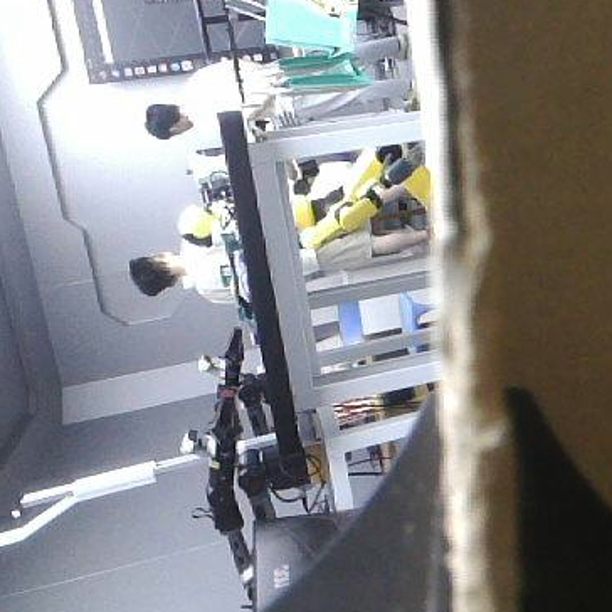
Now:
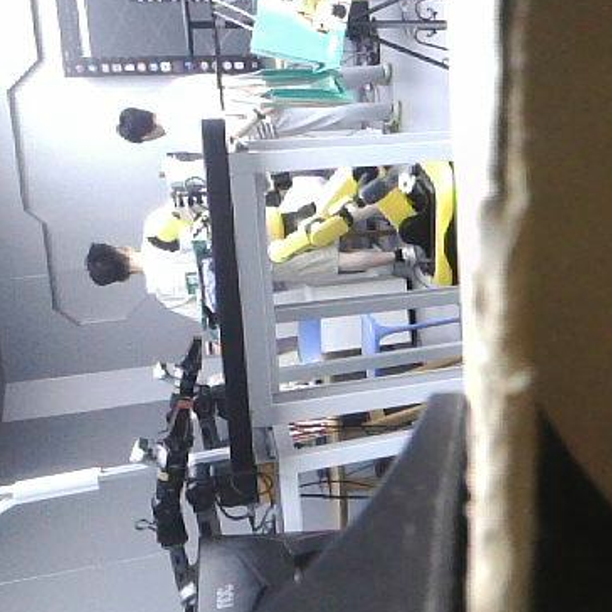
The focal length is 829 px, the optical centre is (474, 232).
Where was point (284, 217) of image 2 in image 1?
[314, 204]
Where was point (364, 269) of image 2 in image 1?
[397, 250]
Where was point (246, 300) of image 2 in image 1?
[279, 289]
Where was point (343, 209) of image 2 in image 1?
[370, 191]
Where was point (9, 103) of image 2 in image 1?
[39, 114]
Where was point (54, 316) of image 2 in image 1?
[103, 319]
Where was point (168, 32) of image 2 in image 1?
[185, 31]
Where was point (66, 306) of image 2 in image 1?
[113, 309]
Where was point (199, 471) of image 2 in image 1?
[249, 457]
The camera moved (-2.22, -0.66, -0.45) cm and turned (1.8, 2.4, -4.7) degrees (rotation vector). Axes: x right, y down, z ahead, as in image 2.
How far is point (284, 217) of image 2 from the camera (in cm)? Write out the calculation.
Same point in image 1: (314, 204)
Lens distortion: small
Corrected for the turn = (314, 204) rotated by (-1.8, -2.4, 4.7) degrees = (280, 215)
Parallax in x = 280 - 284 = -4 px, too small to triangulate
Depth ≈ 346.8 cm
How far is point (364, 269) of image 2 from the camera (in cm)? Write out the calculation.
Same point in image 1: (397, 250)
Lens distortion: small
Corrected for the turn = (397, 250) rotated by (-1.8, -2.4, 4.7) degrees = (359, 268)
Parallax in x = 359 - 364 = -5 px, too small to triangulate
Depth ≈ 351.2 cm
